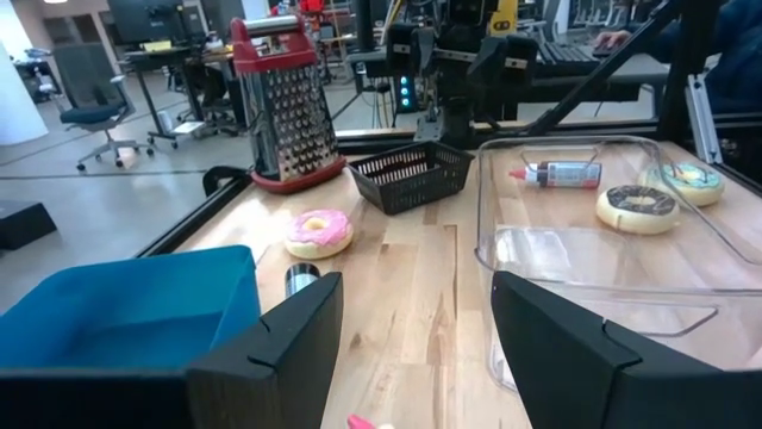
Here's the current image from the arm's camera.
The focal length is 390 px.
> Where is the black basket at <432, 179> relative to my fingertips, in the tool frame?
Right by 5.4 cm, down by 7.4 cm, forward by 41.2 cm
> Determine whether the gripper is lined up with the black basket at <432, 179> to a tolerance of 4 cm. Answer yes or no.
No
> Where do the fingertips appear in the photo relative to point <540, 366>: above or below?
Above
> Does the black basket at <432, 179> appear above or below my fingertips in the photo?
Above
